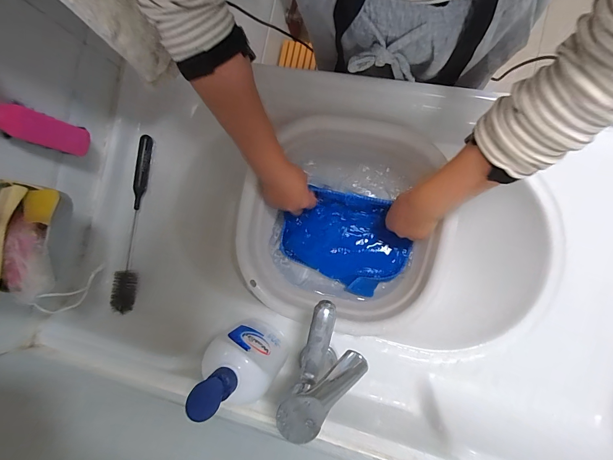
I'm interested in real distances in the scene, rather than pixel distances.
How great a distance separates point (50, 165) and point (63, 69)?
13.6cm

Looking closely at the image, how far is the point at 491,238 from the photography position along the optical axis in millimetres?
489

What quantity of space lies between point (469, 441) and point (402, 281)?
0.224m

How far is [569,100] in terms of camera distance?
0.255 m

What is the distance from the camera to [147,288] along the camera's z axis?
0.527 metres

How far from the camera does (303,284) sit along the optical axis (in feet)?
1.893

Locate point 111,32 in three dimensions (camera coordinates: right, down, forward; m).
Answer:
(-0.215, -0.218, 0.353)

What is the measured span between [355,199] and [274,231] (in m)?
0.157

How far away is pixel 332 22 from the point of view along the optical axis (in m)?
0.422

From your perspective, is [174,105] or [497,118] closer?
[497,118]

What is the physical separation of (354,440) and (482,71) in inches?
21.72

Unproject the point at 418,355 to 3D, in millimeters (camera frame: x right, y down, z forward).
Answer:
(166, 186, 475)

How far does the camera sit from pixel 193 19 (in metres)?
0.306

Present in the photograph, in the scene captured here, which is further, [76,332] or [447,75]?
[76,332]

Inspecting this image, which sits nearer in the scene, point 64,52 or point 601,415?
point 601,415

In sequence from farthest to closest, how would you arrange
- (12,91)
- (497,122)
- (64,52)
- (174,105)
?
(174,105) → (64,52) → (12,91) → (497,122)

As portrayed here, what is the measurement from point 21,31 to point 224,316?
46.1 centimetres

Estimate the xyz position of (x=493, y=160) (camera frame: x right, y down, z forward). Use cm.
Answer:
(18.4, -6.8, 31.6)

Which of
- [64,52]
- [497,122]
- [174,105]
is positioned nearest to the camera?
[497,122]

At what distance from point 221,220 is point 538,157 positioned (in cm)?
47.6

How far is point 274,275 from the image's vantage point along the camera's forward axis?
53.7 cm

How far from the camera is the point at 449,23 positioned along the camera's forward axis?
358 mm

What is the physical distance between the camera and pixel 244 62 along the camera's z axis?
363 mm
